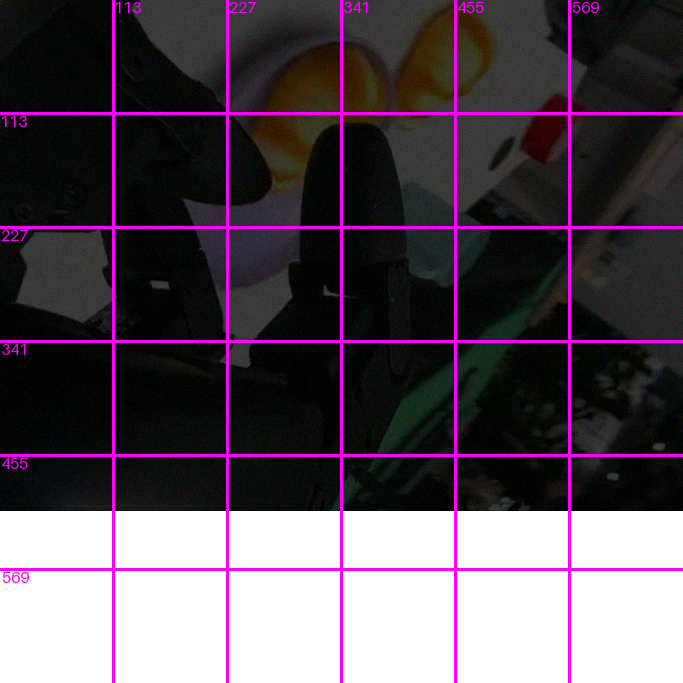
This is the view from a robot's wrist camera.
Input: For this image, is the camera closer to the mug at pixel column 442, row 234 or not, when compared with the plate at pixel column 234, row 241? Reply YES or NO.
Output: NO
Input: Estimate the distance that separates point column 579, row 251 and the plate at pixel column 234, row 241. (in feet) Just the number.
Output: 6.1
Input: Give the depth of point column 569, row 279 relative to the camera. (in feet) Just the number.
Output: 7.2
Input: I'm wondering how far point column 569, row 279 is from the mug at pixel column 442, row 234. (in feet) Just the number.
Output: 5.9
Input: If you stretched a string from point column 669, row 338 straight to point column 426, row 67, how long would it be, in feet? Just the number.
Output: 7.8
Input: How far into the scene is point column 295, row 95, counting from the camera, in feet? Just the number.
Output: 1.1
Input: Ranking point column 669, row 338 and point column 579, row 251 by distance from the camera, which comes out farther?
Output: point column 669, row 338
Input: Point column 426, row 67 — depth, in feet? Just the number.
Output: 1.4
